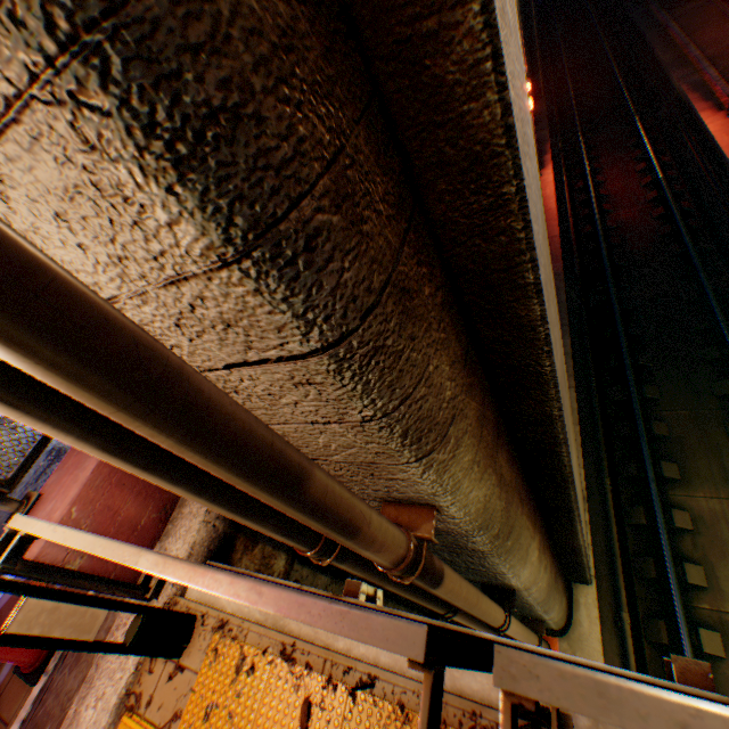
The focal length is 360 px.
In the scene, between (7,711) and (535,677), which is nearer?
(535,677)

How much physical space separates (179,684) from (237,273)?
263cm

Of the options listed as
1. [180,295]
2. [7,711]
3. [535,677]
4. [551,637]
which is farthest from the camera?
[551,637]

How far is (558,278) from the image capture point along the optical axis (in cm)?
1091

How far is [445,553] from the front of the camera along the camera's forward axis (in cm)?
311

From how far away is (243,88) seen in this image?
28.8 inches

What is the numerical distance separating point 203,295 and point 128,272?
0.70 feet

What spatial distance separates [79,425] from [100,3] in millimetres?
1070

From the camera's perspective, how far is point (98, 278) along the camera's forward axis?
1.06m

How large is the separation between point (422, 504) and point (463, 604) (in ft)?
3.77

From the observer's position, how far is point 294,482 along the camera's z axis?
1182 mm

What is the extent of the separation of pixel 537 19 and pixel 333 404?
40443 millimetres

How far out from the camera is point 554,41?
25.2 meters

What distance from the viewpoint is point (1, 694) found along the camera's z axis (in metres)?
3.01

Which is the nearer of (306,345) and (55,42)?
(55,42)

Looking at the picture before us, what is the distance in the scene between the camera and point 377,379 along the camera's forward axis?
126cm

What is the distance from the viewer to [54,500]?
8.22 ft

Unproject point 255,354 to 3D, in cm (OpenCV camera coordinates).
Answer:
(-36, -3, 120)

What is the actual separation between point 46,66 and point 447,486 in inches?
77.0

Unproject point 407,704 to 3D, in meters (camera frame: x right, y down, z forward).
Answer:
(0.19, 1.55, 1.66)

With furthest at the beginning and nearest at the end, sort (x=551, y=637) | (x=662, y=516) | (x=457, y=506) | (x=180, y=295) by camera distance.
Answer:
(x=662, y=516) → (x=551, y=637) → (x=457, y=506) → (x=180, y=295)

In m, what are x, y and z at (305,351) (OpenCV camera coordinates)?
(-0.18, -0.04, 1.12)

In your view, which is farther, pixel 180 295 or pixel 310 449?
pixel 310 449
